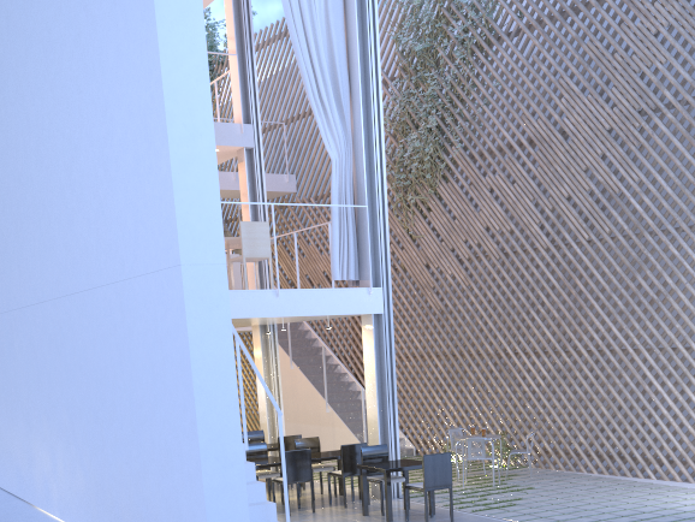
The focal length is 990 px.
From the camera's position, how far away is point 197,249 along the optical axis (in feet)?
13.8

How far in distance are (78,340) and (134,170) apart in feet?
4.81

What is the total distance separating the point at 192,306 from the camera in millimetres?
4173

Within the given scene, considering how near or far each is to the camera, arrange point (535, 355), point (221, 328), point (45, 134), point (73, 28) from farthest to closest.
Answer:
point (535, 355)
point (45, 134)
point (73, 28)
point (221, 328)

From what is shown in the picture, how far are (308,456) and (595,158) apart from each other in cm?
304

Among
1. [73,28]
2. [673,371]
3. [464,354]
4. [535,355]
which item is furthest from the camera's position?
[464,354]

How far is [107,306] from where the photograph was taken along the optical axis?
5135 millimetres

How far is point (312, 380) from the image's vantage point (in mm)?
9812

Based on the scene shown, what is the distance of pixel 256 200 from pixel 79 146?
10.6 ft

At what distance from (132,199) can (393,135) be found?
5196mm

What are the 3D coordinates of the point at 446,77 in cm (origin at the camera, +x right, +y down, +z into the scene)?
(82, -138, 890)

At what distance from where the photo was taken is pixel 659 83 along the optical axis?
7142 mm

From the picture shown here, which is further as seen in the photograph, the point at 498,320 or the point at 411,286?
the point at 411,286

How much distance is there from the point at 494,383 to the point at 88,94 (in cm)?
435

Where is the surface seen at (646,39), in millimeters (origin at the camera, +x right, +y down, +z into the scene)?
(1975, -1375, 7259)

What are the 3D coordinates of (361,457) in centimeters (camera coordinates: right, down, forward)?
(8, 119, 623)

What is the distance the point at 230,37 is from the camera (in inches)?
339

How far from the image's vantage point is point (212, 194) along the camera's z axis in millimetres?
4266

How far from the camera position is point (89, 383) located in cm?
558

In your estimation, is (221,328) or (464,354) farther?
(464,354)

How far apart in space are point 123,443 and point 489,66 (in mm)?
4689

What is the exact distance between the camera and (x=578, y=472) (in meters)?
7.56

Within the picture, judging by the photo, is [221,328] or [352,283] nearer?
[221,328]
